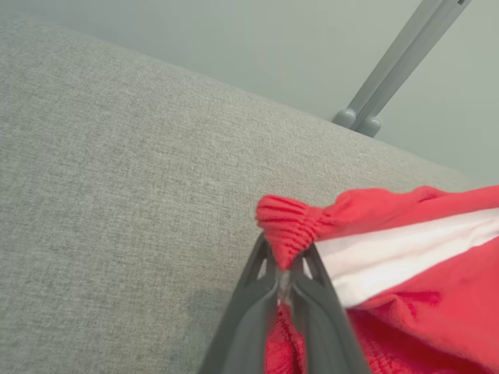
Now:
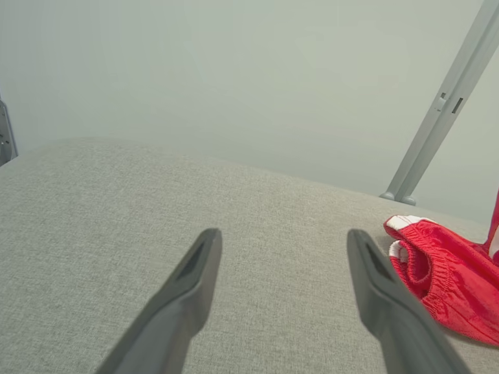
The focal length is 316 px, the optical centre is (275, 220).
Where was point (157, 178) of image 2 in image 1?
out of view
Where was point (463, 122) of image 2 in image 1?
[467, 20]
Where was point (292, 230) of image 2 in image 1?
[159, 219]
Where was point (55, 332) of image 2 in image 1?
out of view
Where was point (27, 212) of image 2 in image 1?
out of view
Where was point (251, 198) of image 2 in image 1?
[77, 127]
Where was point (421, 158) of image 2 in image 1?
[401, 66]
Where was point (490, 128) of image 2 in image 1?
[498, 35]
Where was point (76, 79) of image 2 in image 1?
out of view
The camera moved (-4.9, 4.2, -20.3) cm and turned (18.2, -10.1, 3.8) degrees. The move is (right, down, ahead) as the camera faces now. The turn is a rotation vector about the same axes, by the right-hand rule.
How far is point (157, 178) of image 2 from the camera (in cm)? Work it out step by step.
Match in image 1: out of view, so can't triangulate
Depth by eye ≈ 39.1 cm
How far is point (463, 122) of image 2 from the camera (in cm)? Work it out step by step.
Match in image 1: (467, 20)
Lens distortion: too large to triangulate
Depth by eye ≈ 71.6 cm
